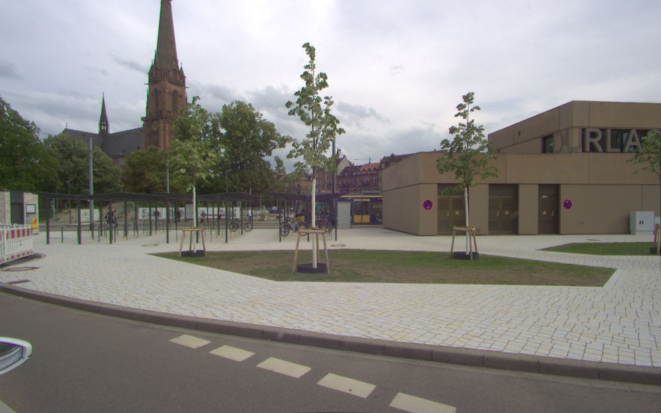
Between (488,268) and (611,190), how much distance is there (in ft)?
51.0

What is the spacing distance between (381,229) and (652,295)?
20.4 meters

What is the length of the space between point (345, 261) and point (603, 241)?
14033mm

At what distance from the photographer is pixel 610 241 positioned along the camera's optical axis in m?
16.8

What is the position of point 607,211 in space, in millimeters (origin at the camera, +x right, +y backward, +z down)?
(16202, -19787, -80)

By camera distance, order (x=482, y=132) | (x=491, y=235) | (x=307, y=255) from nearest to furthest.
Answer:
(x=482, y=132) → (x=307, y=255) → (x=491, y=235)

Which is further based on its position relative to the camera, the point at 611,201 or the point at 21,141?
the point at 21,141

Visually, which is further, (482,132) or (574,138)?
(574,138)

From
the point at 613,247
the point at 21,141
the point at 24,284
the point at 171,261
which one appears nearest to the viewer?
the point at 24,284

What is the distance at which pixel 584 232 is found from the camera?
19679 mm

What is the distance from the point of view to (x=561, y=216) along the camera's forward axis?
64.2 ft

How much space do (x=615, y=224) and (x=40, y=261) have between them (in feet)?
89.3

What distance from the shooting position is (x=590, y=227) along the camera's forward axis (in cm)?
1970

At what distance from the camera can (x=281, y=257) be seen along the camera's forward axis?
13661 mm

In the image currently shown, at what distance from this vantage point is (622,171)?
19793 mm

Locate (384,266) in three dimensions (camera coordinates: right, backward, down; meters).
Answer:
(1.69, -10.75, 1.65)

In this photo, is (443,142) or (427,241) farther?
(427,241)

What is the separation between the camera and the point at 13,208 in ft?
71.6

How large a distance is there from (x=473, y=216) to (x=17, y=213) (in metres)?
28.9

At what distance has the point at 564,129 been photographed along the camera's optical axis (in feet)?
66.3

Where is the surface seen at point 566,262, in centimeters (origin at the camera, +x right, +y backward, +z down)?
(755, -1085, 152)

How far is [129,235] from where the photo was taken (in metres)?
21.1

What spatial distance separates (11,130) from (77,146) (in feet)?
34.6
